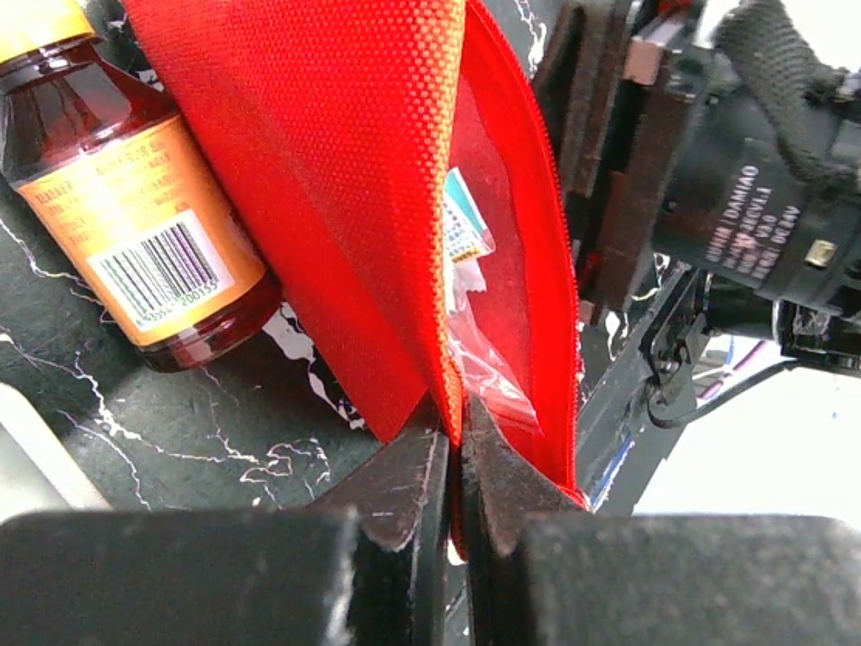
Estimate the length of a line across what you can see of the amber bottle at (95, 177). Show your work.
Real size ≈ 4.1 cm
Edge pixels: (41, 220), (179, 114)
Apparent size = √((179 − 41)² + (220 − 114)²) = 174 px
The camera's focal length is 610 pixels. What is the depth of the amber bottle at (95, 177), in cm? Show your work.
Distance = focal length × real size / apparent size = 610 × 4.1 / 174 = 14.4 cm
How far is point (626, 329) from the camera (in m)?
0.413
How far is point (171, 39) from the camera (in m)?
0.127
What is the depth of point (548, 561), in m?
0.032
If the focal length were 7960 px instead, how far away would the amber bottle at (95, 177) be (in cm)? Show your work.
Distance = focal length × real size / apparent size = 7960 × 4.1 / 174 = 187.6 cm
